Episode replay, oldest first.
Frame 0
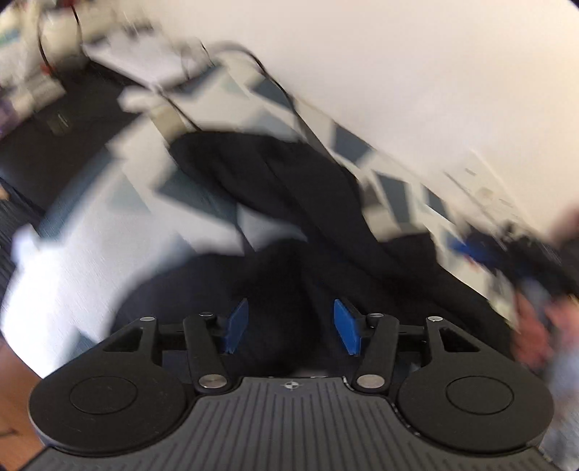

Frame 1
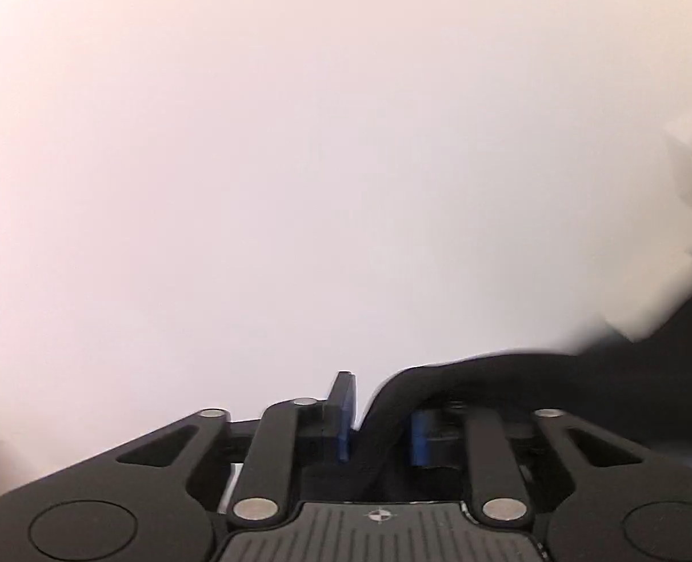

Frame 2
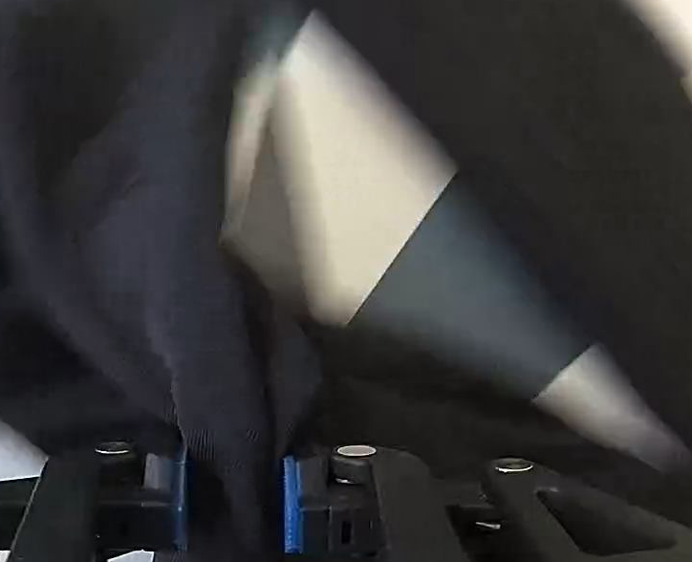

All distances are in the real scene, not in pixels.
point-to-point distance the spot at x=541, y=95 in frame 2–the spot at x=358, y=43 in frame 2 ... 92 mm
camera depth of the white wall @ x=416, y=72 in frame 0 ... 396 mm
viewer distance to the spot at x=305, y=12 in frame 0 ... 356 mm
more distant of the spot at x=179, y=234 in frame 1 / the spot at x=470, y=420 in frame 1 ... the spot at x=179, y=234 in frame 1
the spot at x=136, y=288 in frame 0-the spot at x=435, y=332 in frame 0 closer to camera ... the spot at x=435, y=332 in frame 0
